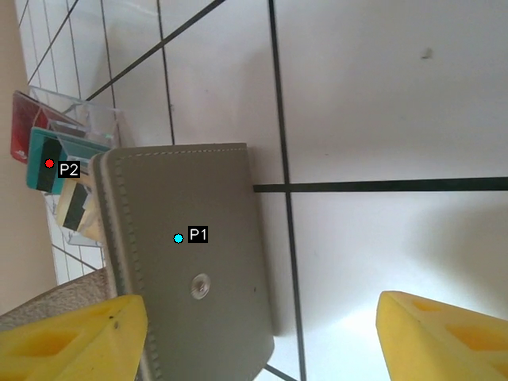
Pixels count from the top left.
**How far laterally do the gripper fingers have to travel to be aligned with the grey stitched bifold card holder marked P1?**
left 0.031 m

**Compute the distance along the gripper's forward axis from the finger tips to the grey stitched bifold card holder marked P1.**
~0.031 m

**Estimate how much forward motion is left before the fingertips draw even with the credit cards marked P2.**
~0.173 m

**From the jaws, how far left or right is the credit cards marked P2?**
left 0.172 m

